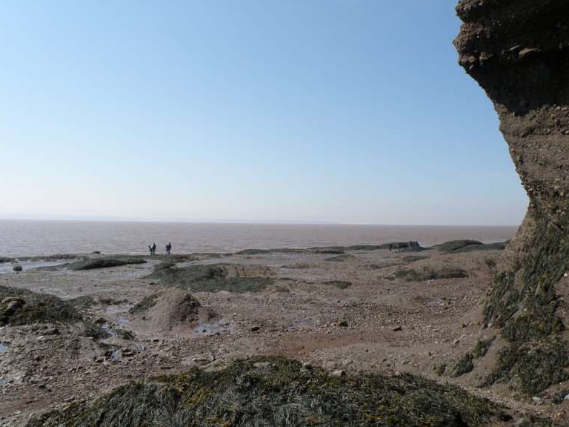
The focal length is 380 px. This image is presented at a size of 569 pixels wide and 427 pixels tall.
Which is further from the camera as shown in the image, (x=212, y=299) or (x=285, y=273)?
(x=285, y=273)

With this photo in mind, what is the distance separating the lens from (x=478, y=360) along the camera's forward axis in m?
7.05

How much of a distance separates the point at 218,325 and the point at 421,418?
9.72 metres

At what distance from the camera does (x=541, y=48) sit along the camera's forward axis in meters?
7.84

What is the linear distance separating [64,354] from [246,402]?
266 inches

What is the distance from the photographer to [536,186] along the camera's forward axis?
8.30m

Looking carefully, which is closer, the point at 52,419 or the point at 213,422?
the point at 213,422

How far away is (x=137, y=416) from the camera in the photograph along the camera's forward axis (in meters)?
6.06

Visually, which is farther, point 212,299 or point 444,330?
point 212,299

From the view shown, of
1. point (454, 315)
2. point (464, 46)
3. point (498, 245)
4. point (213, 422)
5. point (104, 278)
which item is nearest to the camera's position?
point (213, 422)

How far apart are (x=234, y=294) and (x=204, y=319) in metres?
5.57

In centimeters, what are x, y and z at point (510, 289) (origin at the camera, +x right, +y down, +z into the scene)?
(503, 169, 811)

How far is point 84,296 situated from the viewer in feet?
60.2

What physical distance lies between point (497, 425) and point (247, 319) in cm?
1028

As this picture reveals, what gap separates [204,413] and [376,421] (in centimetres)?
246

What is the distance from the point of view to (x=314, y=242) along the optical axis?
253 ft

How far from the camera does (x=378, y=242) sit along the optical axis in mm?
78537

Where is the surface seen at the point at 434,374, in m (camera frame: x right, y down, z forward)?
(3.01, 3.22, 7.52)

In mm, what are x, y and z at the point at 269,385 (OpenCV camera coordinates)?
(-222, 2712, 6138)

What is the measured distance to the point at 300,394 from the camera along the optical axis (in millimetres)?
5741

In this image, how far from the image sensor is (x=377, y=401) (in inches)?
216

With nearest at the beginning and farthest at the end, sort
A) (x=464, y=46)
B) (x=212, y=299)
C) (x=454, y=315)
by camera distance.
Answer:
1. (x=464, y=46)
2. (x=454, y=315)
3. (x=212, y=299)

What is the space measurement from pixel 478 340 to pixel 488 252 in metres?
26.9
